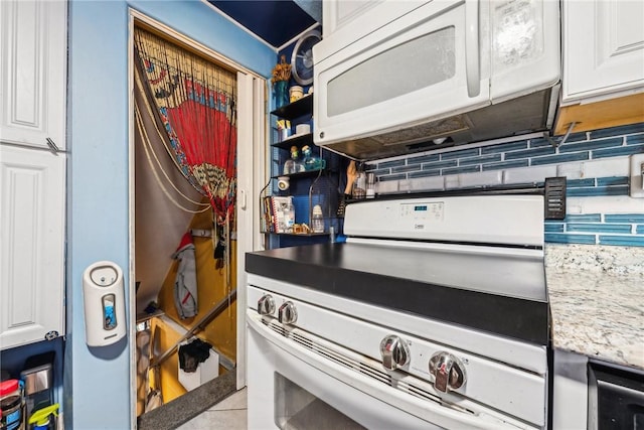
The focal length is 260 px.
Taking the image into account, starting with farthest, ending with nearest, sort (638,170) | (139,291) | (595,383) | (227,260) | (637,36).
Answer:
(139,291)
(227,260)
(638,170)
(637,36)
(595,383)

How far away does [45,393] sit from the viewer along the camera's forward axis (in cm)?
112

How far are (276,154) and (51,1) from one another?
1187 millimetres

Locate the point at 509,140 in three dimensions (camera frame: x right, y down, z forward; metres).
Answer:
(0.74, -0.29, 1.03)

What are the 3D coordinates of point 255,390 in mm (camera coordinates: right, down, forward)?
(-226, 591, 876)

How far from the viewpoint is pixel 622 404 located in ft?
1.16

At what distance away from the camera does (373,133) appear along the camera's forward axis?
101 cm

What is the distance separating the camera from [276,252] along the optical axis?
37.7 inches

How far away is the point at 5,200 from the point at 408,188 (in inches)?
62.8

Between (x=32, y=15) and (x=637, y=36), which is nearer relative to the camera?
(x=637, y=36)

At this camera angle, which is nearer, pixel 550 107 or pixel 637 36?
pixel 637 36

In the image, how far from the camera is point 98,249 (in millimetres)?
1103

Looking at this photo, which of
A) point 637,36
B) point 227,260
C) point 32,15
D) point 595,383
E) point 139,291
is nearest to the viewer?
point 595,383

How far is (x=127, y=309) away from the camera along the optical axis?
3.88 ft

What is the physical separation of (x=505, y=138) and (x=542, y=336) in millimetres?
902

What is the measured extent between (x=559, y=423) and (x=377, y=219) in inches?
33.7

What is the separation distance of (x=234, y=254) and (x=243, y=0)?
165cm

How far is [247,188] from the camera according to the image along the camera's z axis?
1710 mm

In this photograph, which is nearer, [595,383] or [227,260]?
[595,383]

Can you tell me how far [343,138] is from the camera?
1.10 meters

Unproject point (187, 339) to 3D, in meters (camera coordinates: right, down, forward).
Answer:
(-1.28, 1.19, 2.48)

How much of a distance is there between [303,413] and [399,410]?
387 millimetres

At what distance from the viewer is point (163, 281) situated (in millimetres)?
2824
